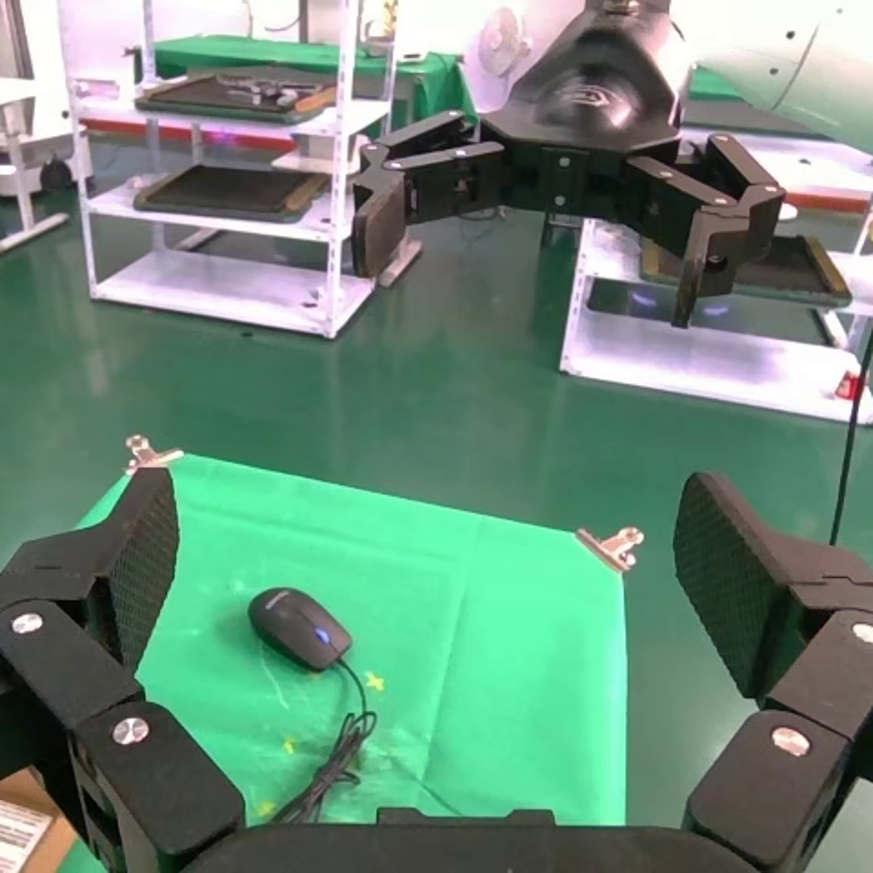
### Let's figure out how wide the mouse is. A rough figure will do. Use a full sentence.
The width of the mouse is 5 cm.

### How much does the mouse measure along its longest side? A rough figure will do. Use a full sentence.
From one end to the other, the mouse is roughly 10 cm.

